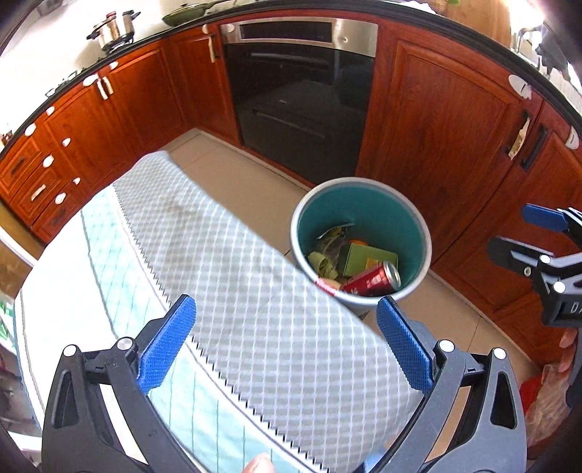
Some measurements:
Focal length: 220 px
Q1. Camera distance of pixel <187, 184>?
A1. 0.330 meters.

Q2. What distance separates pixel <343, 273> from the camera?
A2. 0.393 meters.

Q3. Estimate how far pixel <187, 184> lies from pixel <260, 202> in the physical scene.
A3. 0.628 meters.

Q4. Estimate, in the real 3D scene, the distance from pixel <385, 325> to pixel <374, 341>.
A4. 0.123 meters.

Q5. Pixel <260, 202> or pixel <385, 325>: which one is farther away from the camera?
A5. Pixel <260, 202>.

